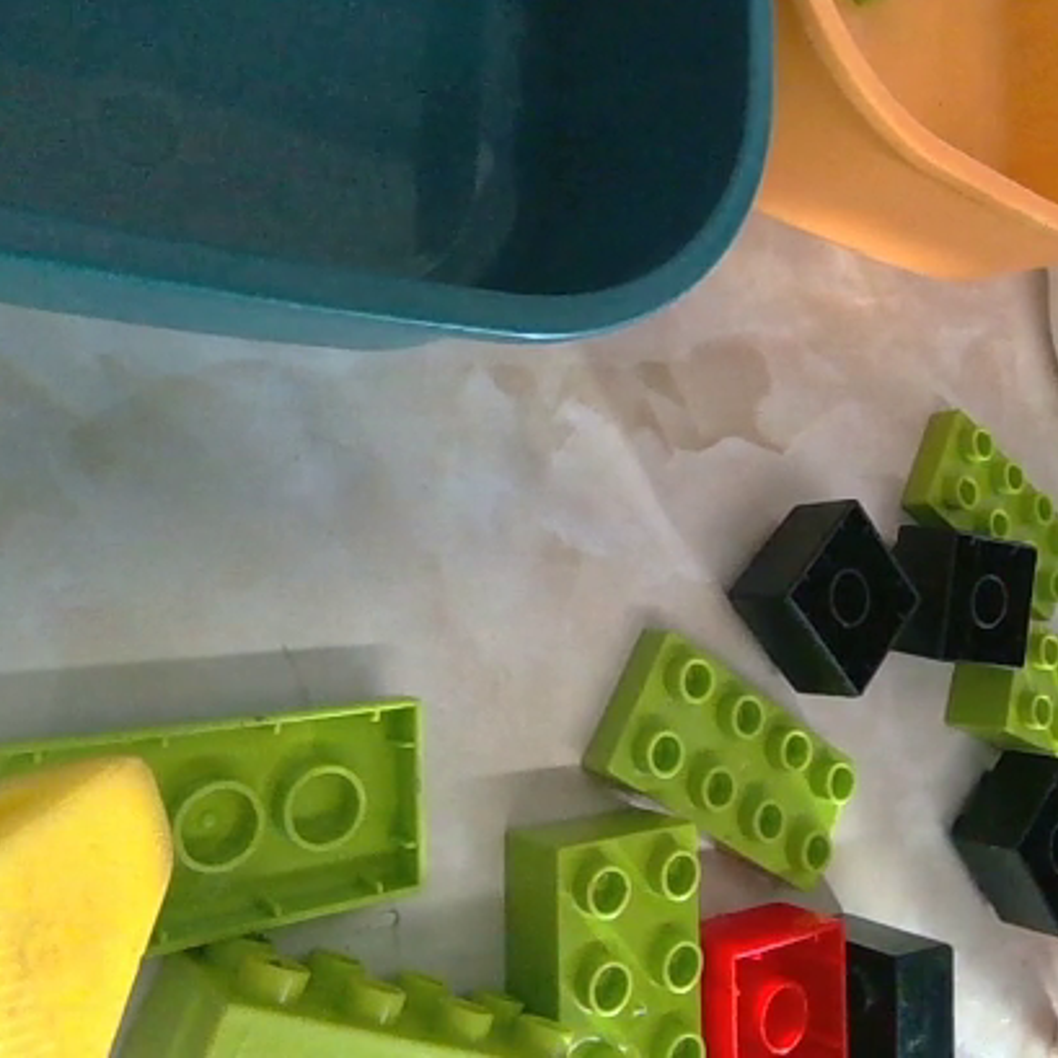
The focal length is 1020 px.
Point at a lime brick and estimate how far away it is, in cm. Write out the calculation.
Pixel: (604, 888)
Edges: (508, 933), (697, 933)
Apparent size = 697 − 508 = 189 px
True size ≈ 3.5 cm
Depth = focal length × true size ÷ apparent size = 1020 × 3.5 ÷ 189 = 18.9 cm
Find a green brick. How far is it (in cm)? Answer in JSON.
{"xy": [689, 735], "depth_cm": 20.9}
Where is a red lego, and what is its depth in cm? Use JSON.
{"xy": [774, 960], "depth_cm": 20.3}
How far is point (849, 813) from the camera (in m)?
0.248
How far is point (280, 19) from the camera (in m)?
0.182
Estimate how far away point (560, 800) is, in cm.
20.0
